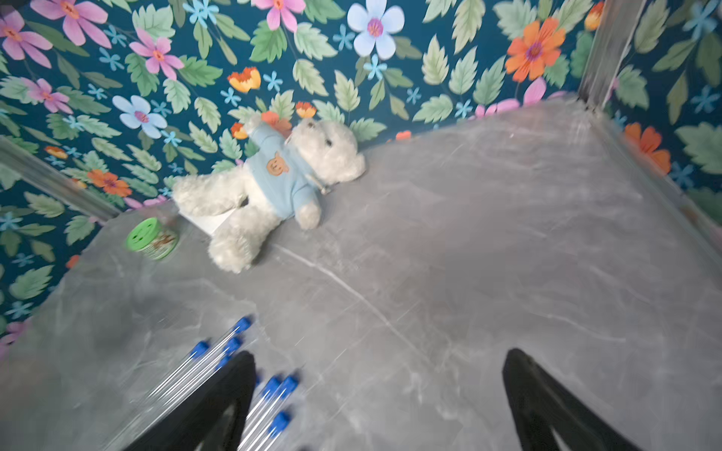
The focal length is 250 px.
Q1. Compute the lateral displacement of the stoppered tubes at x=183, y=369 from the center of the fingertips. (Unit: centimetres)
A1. 27.0 centimetres left

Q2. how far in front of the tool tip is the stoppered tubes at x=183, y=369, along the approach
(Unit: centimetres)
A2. about 16.7 centimetres

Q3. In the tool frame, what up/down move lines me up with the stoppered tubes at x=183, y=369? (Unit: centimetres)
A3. 24.8 centimetres down

